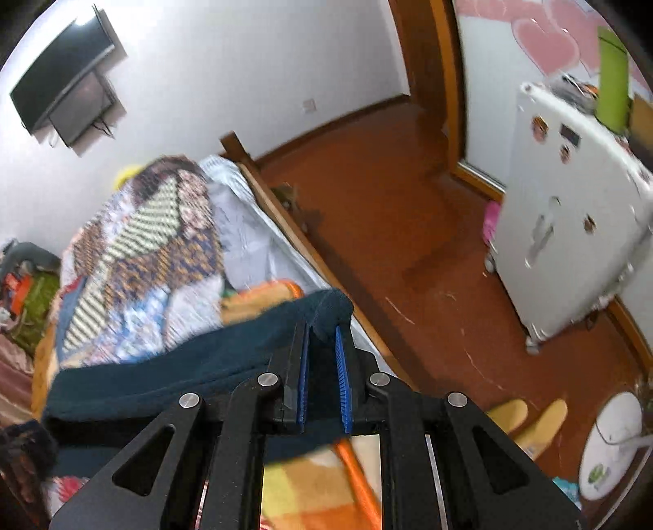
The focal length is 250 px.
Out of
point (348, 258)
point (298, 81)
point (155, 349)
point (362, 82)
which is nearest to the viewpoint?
point (155, 349)

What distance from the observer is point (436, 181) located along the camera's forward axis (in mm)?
1057

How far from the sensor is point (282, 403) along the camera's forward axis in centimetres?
7.1

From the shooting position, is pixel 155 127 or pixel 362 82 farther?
pixel 362 82

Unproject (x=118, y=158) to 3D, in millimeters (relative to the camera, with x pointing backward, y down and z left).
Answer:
(-1055, -679, 1214)

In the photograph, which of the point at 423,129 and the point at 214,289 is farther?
the point at 423,129

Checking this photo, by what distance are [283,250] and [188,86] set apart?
4.553 feet

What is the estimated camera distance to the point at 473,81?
1.974ft

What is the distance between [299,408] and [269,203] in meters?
0.60

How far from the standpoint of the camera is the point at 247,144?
148.0 cm

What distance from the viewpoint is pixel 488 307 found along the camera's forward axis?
2.219ft

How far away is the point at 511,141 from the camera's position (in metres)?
0.63

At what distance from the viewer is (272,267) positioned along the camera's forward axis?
37.8cm

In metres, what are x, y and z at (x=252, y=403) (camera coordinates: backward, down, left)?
(-0.065, 0.039, 0.019)

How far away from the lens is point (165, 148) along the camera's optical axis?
1201 millimetres

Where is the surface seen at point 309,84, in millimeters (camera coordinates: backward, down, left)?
(-1364, -1254, 60)

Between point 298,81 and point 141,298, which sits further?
point 298,81

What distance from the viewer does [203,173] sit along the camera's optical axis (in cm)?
58.7

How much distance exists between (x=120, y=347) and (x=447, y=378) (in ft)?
2.56

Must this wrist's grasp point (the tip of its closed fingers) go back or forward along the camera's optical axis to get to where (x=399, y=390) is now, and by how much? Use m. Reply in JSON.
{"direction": "back", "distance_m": 0.060}

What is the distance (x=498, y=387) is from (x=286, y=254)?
2.258ft

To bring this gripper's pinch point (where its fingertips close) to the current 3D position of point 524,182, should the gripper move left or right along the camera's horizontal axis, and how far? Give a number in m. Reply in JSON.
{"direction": "right", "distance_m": 0.489}

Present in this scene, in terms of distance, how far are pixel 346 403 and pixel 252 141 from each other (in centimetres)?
173.4

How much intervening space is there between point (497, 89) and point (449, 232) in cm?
60.2

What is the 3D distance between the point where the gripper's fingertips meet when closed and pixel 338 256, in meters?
0.84

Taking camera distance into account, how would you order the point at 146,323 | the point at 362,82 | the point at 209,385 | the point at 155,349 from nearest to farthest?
the point at 209,385 → the point at 155,349 → the point at 146,323 → the point at 362,82

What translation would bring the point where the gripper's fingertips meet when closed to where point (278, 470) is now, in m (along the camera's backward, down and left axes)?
(-0.029, 0.129, 0.034)
